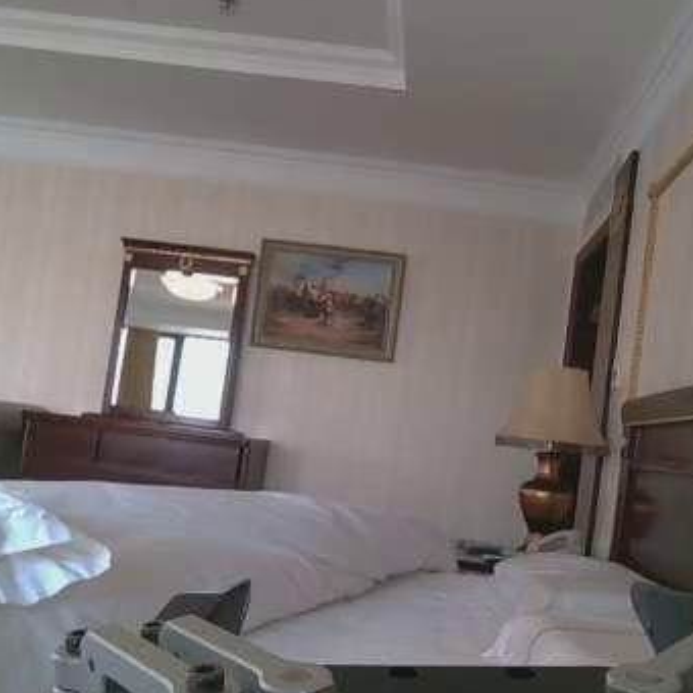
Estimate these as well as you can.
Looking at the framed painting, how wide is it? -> Around 0.76 m, I'd say.
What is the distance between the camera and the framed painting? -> 4.31 m or so.
